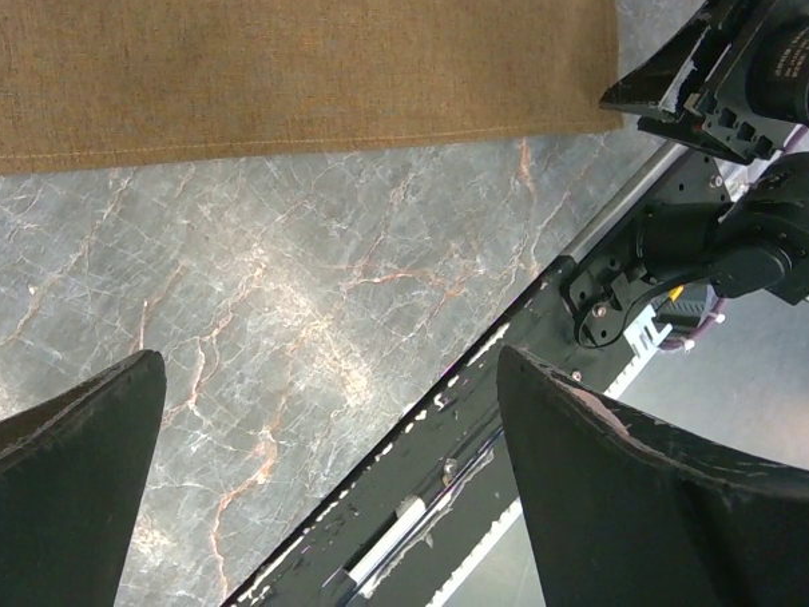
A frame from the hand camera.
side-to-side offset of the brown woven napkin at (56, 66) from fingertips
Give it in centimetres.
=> 13.7 to the left
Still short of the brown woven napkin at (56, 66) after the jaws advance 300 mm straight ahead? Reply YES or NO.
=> NO
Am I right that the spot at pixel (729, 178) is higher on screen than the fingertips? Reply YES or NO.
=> YES
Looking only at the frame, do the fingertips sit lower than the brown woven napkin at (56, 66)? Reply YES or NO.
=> YES
